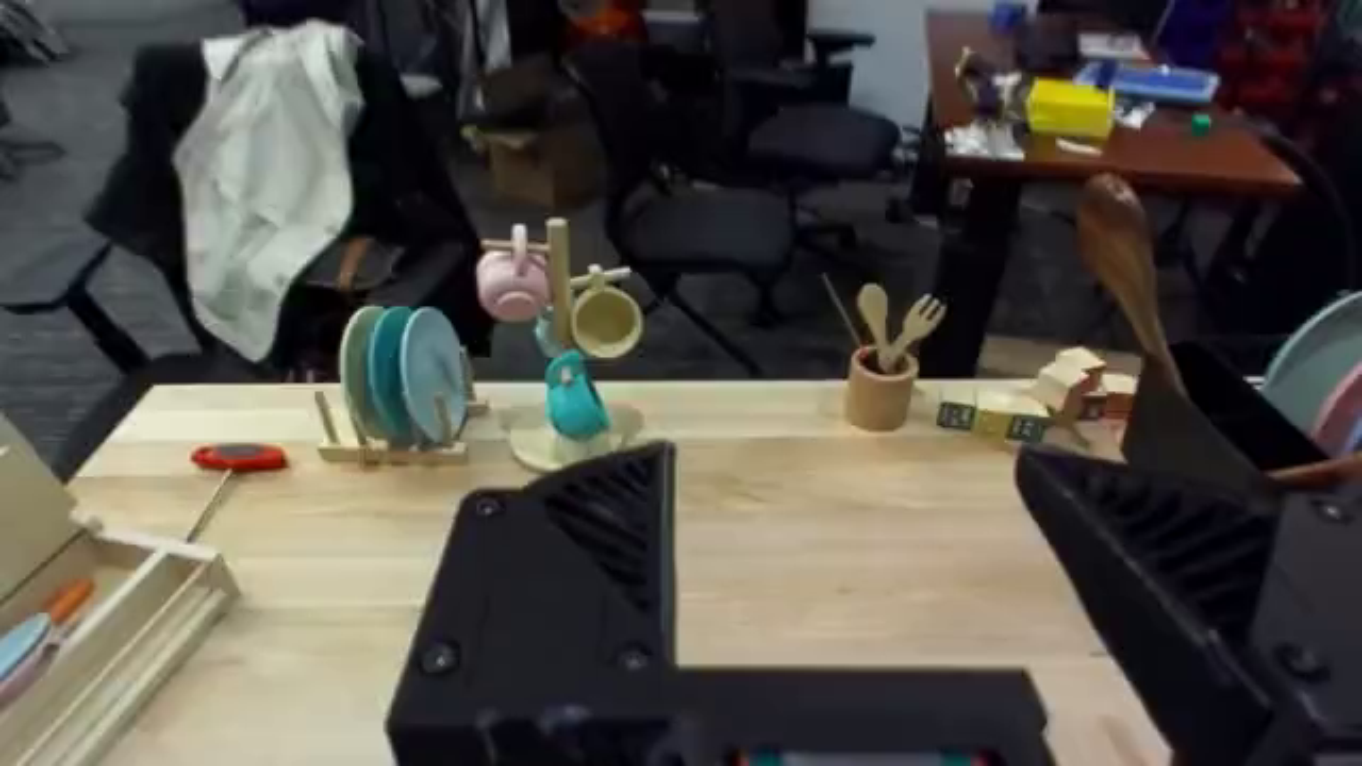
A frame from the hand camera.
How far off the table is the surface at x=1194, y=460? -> About 9.6 centimeters.
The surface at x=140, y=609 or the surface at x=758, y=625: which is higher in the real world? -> The surface at x=140, y=609.
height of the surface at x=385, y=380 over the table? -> About 9.5 centimeters.
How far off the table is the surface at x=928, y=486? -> About 0.0 centimeters.
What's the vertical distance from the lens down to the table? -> About 45.9 centimeters.
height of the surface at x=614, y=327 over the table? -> About 12.5 centimeters.
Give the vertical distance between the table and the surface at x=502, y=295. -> About 16.3 centimeters.
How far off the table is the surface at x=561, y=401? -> About 8.3 centimeters.
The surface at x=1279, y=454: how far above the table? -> About 10.7 centimeters.
